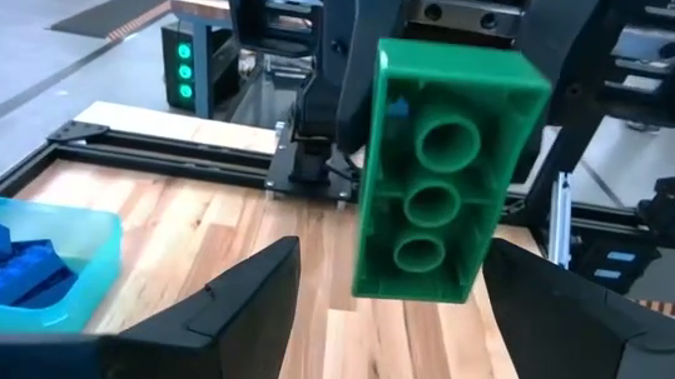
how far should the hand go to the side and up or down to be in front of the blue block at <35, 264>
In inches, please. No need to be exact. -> 12 left, 5 down
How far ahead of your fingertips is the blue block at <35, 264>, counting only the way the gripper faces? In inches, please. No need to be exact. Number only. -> 9
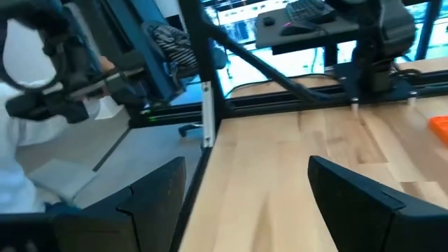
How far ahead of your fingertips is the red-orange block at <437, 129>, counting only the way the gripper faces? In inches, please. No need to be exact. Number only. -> 10
